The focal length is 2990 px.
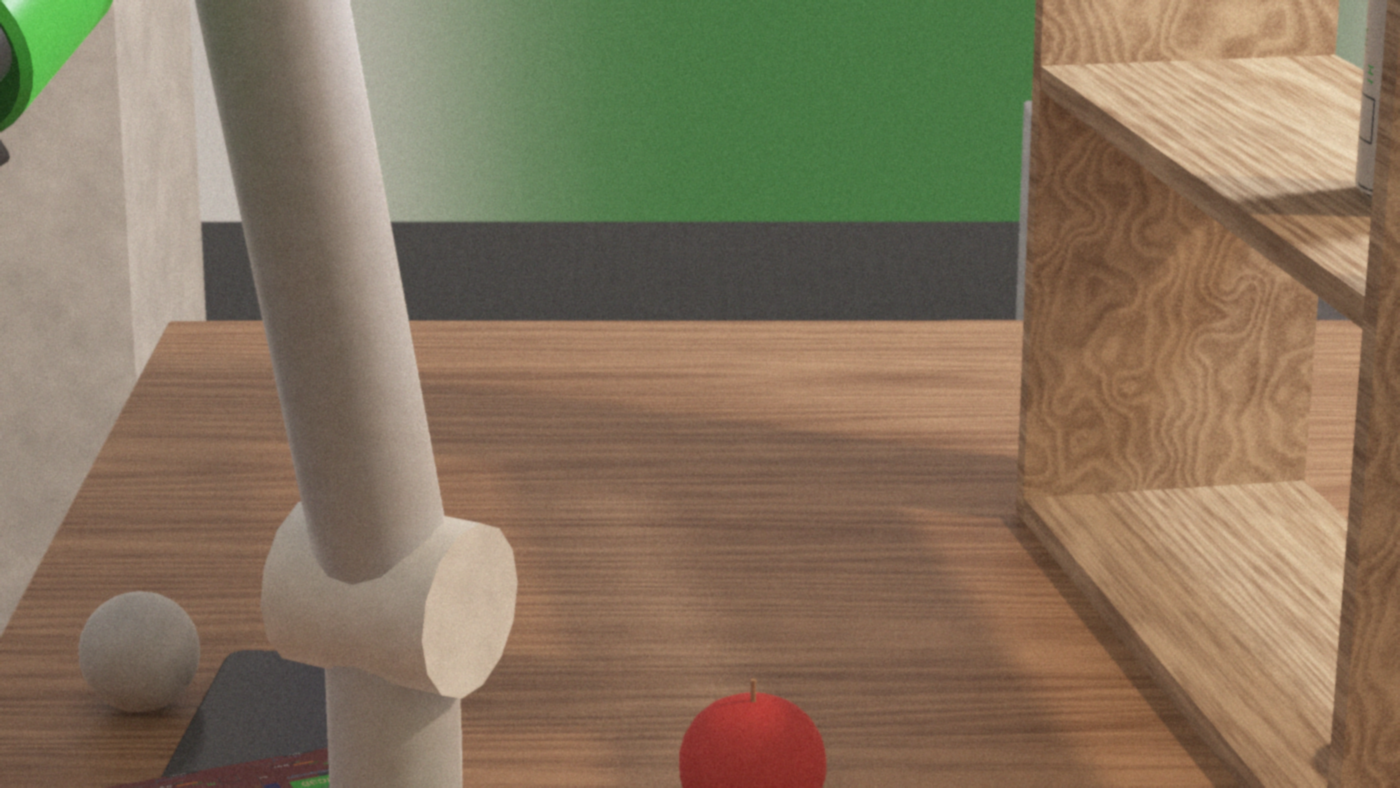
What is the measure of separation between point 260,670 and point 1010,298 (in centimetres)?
403.8

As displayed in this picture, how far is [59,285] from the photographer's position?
8.199 feet

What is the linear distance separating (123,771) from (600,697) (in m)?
0.229

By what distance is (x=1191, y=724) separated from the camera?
140.4cm

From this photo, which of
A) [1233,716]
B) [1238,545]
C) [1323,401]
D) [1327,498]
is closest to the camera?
[1233,716]

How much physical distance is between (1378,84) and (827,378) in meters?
0.663

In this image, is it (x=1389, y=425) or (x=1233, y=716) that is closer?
(x=1389, y=425)

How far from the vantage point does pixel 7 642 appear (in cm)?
149.5

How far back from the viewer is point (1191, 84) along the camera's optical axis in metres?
1.539

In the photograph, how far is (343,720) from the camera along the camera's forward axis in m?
1.152

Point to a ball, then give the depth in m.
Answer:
(139, 651), 1.385 m

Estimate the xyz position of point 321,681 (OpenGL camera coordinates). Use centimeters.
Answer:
(-18.1, -13.8, -143.1)

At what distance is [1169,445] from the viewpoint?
1.664 m

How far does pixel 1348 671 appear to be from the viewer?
3.973ft

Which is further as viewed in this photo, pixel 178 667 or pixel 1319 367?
pixel 1319 367

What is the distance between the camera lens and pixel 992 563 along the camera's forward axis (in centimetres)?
160.1

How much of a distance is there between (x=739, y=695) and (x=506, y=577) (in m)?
0.175

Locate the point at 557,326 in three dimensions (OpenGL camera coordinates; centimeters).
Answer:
(-9.6, 4.5, -200.8)
